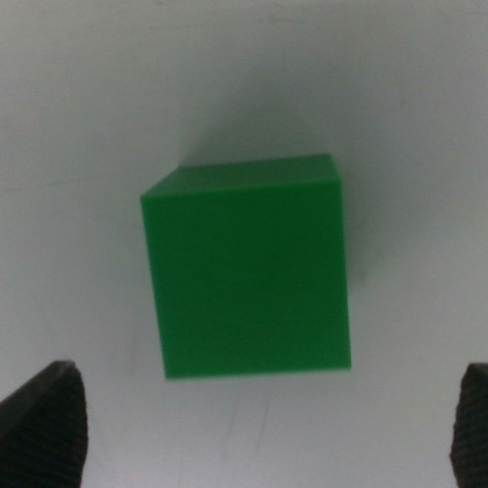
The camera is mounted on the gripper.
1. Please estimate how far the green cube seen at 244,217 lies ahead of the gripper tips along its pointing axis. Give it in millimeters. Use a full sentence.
Along the tool axis, the green cube seen at 244,217 sits beyond the tool tip by 34 millimeters.
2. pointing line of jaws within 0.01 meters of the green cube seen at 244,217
no
